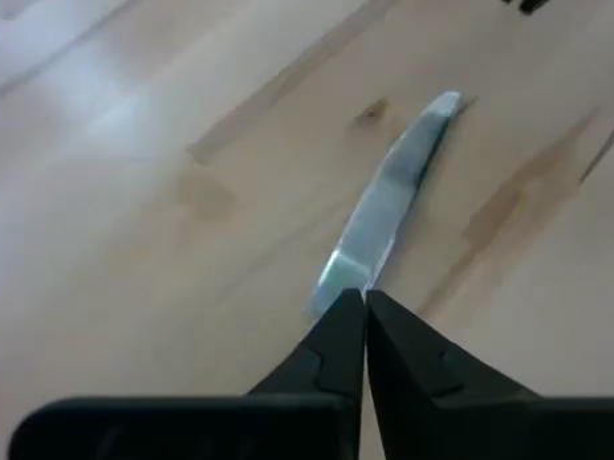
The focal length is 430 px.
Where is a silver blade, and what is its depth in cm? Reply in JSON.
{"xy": [366, 241], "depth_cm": 16.4}
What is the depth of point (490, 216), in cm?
16.7
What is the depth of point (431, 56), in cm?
19.9
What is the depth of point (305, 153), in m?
0.18
